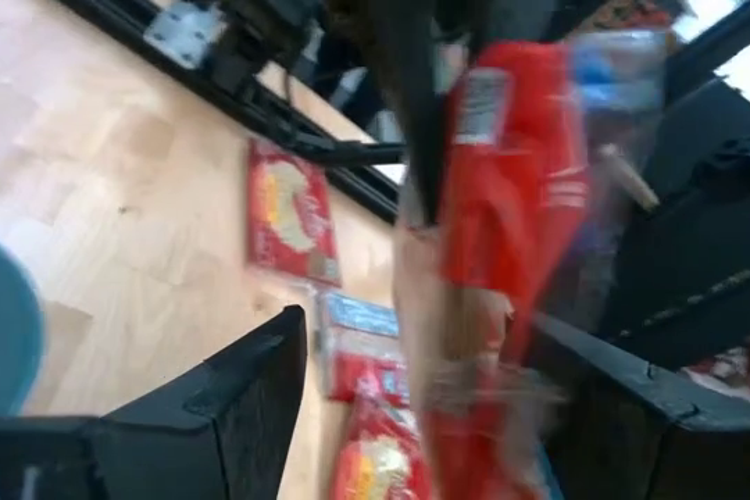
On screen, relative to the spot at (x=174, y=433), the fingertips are higher.
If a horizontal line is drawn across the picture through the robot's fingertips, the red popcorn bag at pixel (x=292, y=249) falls above it.
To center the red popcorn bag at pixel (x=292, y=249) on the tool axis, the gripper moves 0.09m to the left and 0.09m down.
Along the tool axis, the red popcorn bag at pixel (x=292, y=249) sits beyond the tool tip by 0.31m.
